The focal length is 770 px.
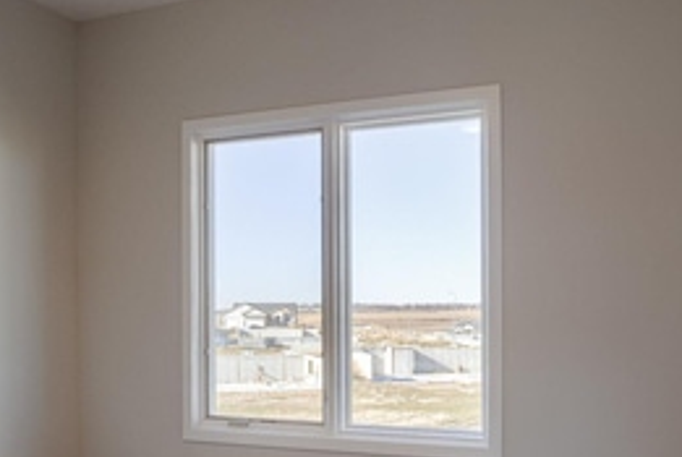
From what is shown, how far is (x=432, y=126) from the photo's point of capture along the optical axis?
396 cm

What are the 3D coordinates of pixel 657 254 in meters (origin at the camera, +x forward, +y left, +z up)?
(3.40, -1.33, -0.13)

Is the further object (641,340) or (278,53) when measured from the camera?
(278,53)

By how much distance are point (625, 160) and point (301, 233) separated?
1.61 metres

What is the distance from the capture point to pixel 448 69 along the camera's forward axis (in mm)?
3827

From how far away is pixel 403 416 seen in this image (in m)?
3.85

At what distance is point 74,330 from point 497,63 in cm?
273

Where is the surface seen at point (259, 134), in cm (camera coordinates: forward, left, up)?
(427, 45, 49)

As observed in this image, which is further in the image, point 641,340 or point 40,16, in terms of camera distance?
point 40,16

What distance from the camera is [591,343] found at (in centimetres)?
345

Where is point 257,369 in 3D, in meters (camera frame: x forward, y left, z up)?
(4.19, 0.47, -0.79)

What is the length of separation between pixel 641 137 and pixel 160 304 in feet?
8.35

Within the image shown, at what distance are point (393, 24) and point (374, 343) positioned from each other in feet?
5.14

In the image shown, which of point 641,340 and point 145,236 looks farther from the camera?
point 145,236

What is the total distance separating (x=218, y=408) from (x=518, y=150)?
2096 millimetres

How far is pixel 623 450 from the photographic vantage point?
11.0 feet

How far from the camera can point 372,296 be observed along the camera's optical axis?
3977 millimetres

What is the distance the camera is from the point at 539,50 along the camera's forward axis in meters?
3.69

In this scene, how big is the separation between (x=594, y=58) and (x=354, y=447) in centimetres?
211

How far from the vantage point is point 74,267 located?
14.6 ft

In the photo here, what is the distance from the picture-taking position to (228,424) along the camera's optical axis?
413cm
